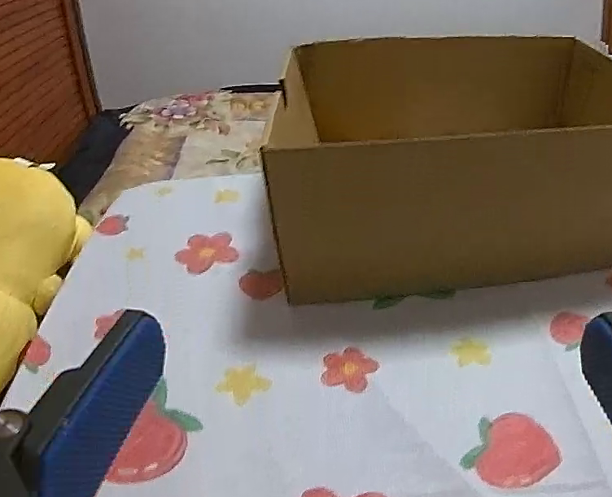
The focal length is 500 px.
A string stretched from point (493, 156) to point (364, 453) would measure 18.2 cm.
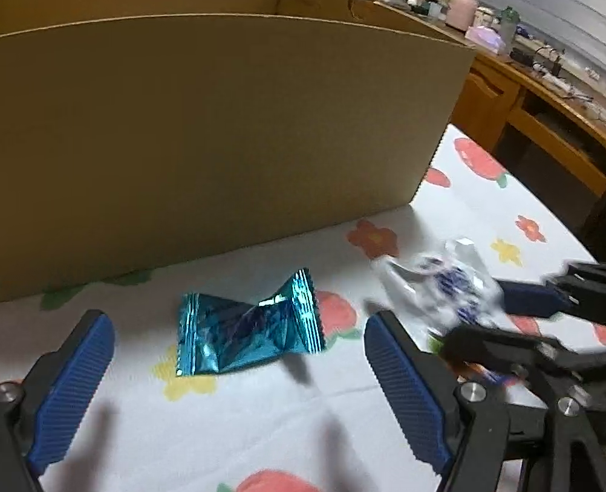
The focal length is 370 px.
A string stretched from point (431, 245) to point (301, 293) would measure 12.3 cm.
